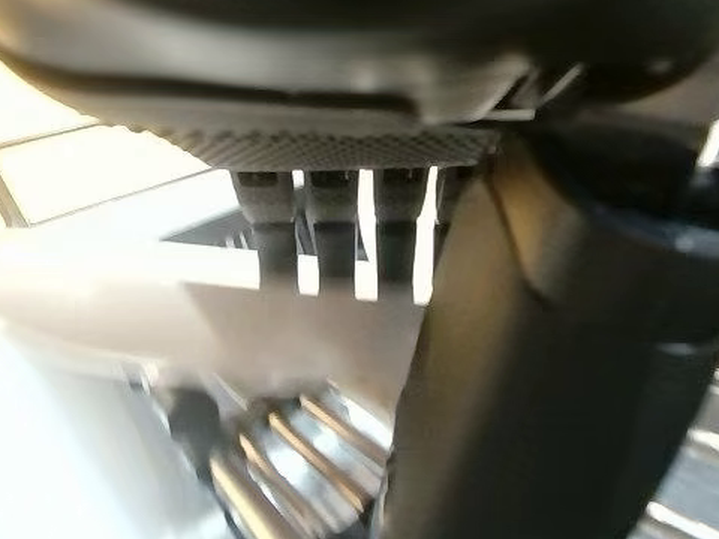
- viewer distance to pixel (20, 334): 12.7 centimeters
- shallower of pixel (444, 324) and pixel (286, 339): Pixel (444, 324)
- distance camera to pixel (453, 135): 6.9 centimeters
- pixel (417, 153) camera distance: 7.6 centimeters
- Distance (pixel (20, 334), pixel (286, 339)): 7.2 centimeters
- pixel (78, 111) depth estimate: 6.8 centimeters
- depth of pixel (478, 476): 5.9 centimeters
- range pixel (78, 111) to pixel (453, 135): 5.4 centimeters
